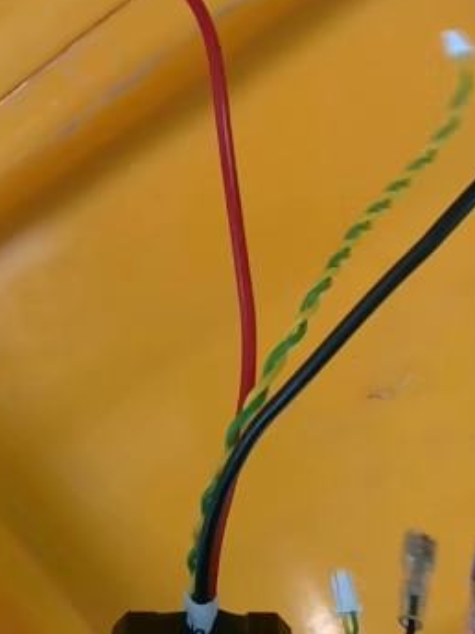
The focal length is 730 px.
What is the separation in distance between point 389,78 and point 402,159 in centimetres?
2.6

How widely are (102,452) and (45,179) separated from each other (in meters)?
0.107

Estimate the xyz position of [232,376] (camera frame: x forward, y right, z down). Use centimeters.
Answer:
(26.6, -0.2, 2.1)

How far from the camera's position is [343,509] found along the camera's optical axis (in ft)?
0.916

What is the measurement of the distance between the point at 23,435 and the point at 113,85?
0.154 metres

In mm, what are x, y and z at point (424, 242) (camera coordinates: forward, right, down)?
(245, 62, -25)

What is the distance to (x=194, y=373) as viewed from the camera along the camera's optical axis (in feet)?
0.873

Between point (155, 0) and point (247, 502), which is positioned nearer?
point (155, 0)

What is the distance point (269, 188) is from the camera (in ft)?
0.803

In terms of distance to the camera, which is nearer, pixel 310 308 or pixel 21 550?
pixel 310 308

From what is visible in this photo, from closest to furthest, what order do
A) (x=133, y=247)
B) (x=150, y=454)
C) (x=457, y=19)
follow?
1. (x=457, y=19)
2. (x=133, y=247)
3. (x=150, y=454)

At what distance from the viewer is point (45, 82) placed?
0.576ft

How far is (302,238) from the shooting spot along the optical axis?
249mm

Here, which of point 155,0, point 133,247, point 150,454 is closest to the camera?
point 155,0

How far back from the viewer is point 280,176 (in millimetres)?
243

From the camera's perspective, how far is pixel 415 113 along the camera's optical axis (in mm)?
235

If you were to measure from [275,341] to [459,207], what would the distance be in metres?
0.077

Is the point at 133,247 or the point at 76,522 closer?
the point at 133,247

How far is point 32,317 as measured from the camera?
0.864 ft

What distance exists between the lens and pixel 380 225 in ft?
0.808

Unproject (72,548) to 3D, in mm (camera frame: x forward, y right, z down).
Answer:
(292, -66, 92)

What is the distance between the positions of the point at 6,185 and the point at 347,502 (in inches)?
6.73

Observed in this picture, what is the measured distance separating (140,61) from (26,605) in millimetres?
215
